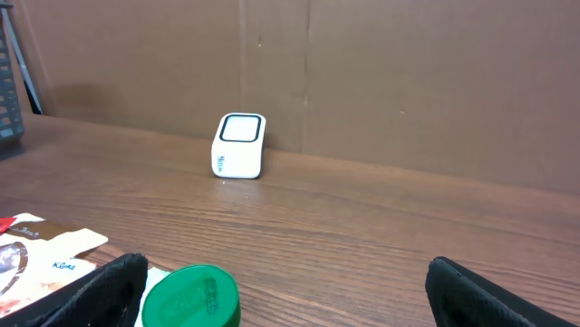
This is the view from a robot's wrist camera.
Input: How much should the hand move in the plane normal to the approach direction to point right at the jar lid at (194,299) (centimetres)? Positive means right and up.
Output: (-6.6, -10.3)
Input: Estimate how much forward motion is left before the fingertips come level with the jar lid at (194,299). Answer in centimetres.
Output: 7.6
